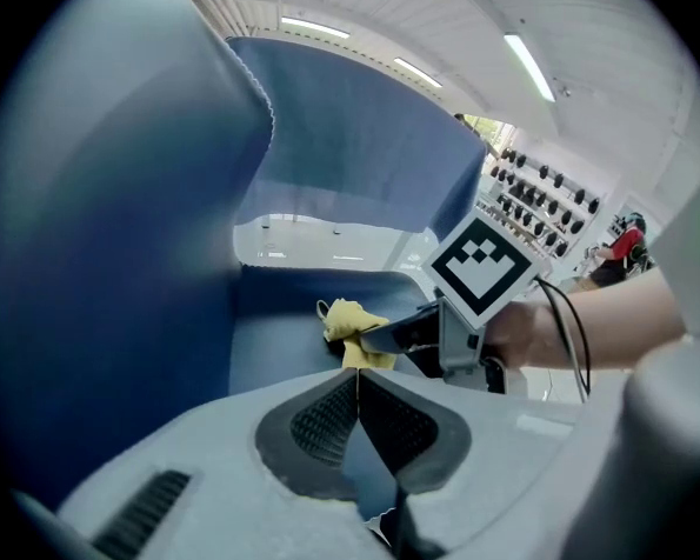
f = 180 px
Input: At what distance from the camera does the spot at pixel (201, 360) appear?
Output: Approximately 12.3 centimeters.
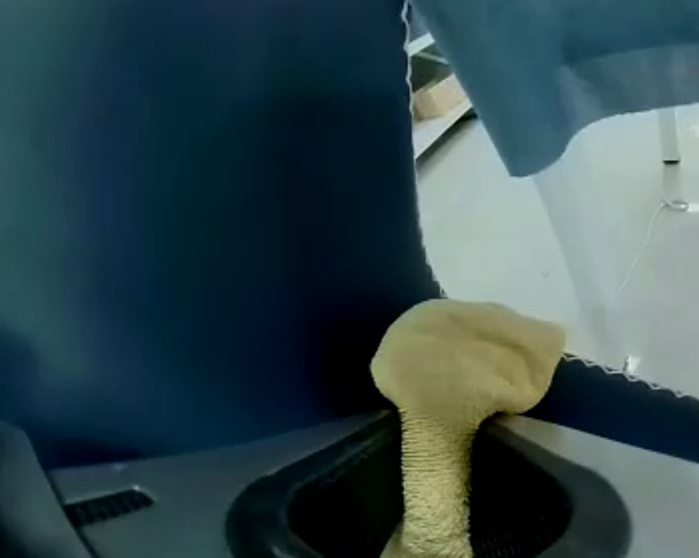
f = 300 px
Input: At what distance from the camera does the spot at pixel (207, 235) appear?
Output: Approximately 12.5 centimeters.
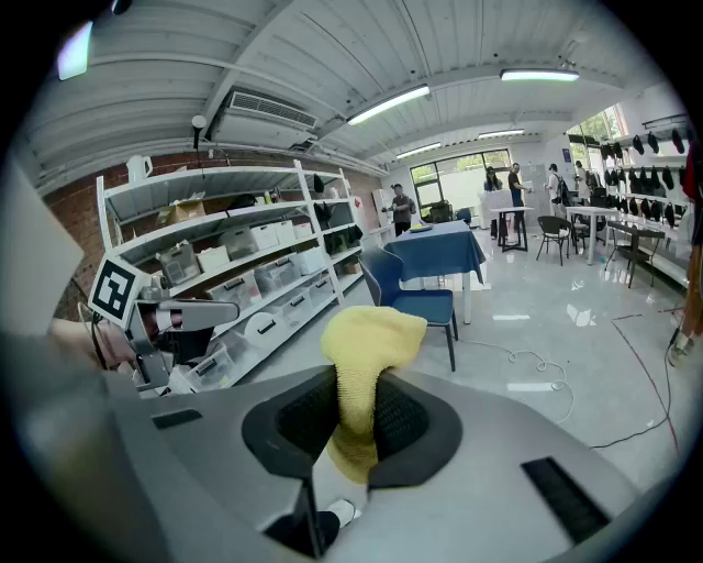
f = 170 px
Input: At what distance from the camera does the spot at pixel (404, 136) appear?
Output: Approximately 338.0 centimeters.
